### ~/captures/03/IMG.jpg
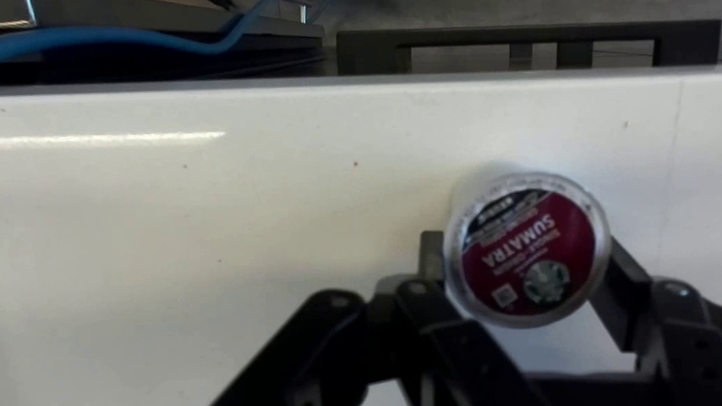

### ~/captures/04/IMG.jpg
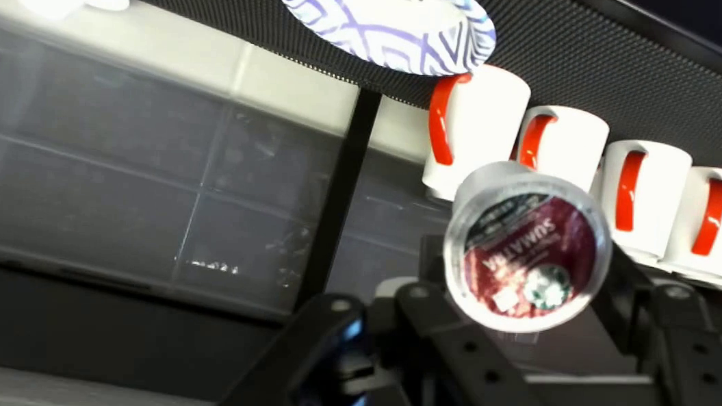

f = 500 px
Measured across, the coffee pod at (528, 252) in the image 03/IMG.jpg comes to 4.9 centimetres.
